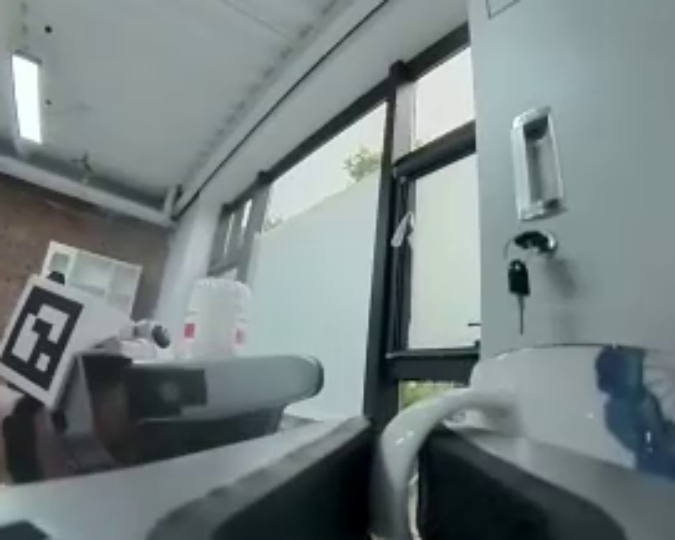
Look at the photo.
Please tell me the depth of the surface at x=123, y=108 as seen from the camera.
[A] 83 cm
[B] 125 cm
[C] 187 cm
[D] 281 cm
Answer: D
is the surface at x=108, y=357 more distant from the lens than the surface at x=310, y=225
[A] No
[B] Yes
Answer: A
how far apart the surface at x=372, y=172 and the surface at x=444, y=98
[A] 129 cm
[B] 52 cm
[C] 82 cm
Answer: B
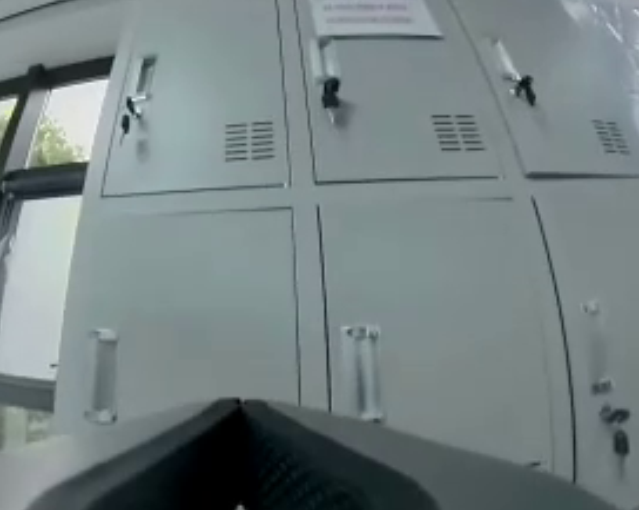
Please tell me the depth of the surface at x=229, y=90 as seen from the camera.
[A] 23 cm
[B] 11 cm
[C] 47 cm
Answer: C
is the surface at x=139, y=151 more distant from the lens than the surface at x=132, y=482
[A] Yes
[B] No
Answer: A
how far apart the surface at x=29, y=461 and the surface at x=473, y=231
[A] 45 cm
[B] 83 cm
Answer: A
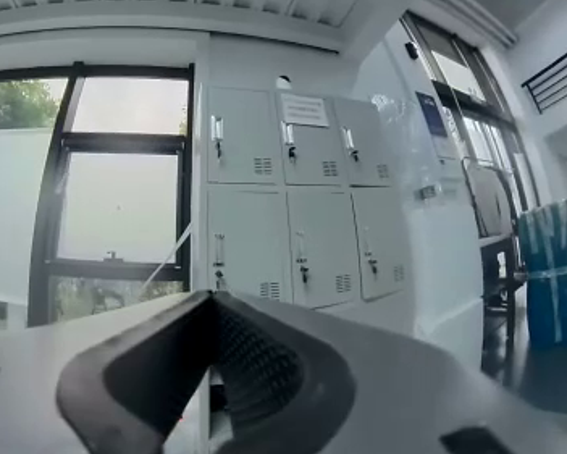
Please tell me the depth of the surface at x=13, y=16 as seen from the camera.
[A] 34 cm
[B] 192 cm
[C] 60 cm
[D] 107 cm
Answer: C
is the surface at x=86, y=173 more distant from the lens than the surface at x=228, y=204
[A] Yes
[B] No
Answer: A
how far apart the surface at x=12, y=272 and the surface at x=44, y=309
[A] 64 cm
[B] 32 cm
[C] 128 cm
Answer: B
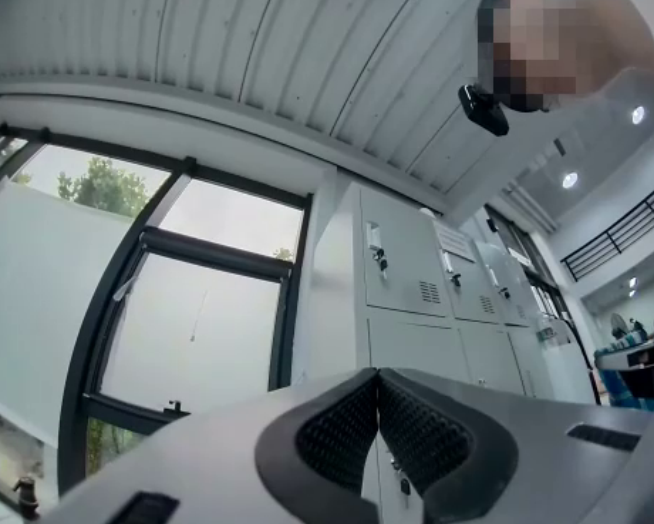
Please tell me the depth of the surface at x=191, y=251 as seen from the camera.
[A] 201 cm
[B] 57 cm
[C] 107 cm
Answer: C
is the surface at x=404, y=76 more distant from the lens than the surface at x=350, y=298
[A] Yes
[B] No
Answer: A
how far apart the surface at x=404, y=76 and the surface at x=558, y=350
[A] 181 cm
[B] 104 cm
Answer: A
